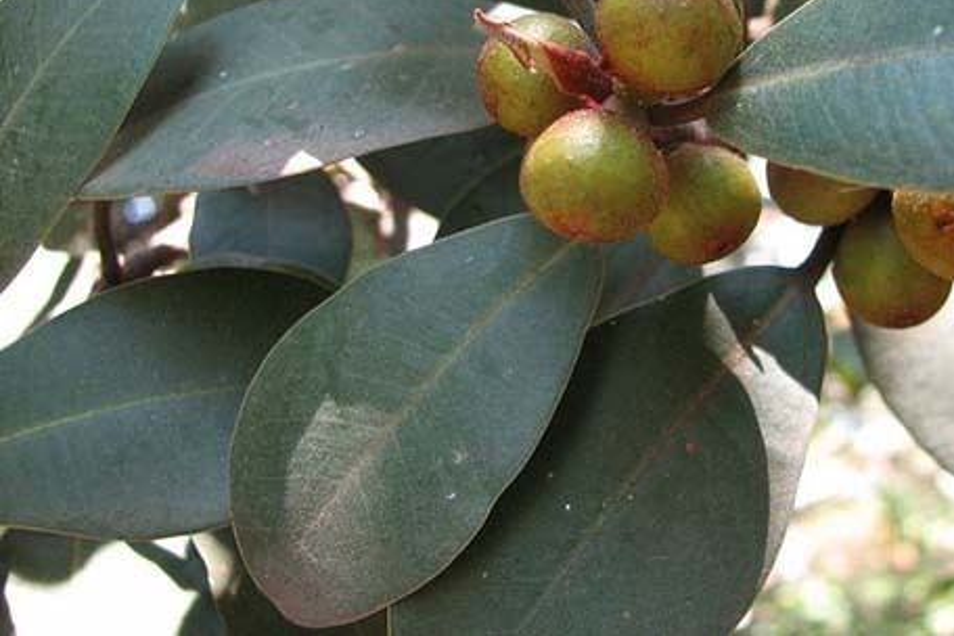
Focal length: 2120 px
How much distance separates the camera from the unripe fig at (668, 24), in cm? 21.2
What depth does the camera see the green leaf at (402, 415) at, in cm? 22.1
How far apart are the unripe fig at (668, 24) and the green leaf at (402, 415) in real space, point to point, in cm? 5.0
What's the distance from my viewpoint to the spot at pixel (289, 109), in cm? 23.7
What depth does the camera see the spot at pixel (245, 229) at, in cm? 28.1
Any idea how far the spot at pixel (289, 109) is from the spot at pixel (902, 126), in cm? 7.6
